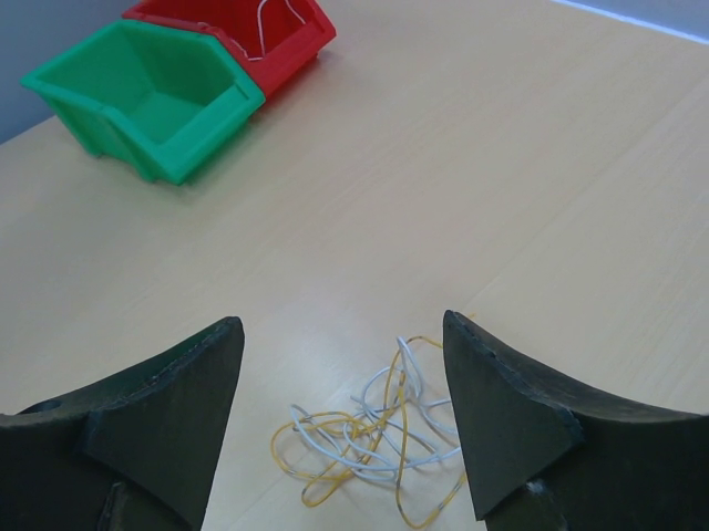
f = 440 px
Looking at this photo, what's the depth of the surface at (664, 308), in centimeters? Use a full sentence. From the lens, the surface at (664, 308) is about 25.7 cm away.
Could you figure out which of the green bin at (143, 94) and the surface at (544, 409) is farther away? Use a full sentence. In terms of distance to the camera, between the green bin at (143, 94) and the surface at (544, 409) the larger belongs to the green bin at (143, 94).
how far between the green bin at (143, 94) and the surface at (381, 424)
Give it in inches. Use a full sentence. Measured point to point, the green bin at (143, 94) and the surface at (381, 424) are 17.3 in apart.
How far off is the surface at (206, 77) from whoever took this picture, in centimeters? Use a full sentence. Along the camera's viewing axis, the surface at (206, 77) is 41.7 cm out.
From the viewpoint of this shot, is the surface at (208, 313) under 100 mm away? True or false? false
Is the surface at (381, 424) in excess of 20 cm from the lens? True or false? true
